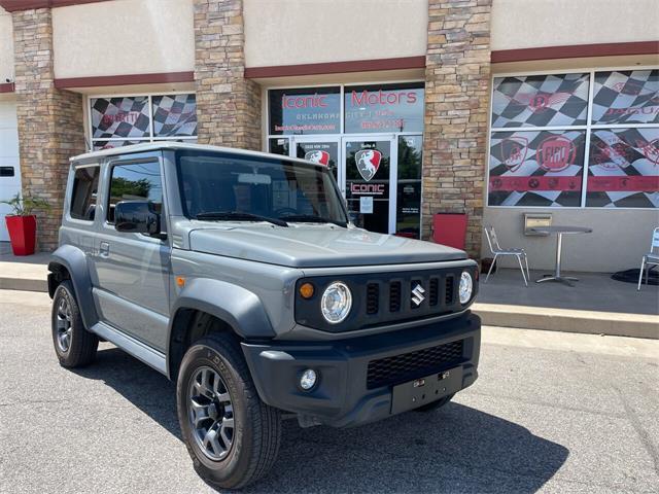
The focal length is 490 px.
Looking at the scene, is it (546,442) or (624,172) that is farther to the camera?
(624,172)

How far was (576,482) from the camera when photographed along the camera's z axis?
9.06 ft

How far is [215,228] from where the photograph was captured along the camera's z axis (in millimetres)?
3023

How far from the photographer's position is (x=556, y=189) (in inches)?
367

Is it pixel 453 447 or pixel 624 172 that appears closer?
pixel 453 447

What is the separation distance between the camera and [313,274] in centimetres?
237

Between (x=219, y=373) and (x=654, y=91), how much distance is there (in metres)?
9.58

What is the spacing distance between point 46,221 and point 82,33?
4.10 meters

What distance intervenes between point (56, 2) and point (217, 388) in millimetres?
10866

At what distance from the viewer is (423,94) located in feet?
31.8

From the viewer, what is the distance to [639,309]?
6297 millimetres

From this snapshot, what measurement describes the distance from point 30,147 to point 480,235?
9761 mm

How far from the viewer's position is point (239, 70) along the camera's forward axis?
945 cm

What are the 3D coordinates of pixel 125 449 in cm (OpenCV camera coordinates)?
(-126, 125, 302)

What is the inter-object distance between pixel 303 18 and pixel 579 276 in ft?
22.6

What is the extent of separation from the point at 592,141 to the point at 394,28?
13.9 feet

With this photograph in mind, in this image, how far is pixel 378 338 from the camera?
8.38 ft

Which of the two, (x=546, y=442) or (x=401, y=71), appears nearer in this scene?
(x=546, y=442)

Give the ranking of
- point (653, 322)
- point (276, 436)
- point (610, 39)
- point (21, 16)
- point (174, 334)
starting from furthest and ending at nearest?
1. point (21, 16)
2. point (610, 39)
3. point (653, 322)
4. point (174, 334)
5. point (276, 436)

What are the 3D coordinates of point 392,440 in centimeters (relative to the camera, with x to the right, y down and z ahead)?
(42, 128, 321)

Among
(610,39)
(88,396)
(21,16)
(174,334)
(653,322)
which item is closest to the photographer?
(174,334)

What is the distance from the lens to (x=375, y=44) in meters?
8.80

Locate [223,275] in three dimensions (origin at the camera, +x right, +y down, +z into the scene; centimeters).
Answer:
(-58, 16, 267)
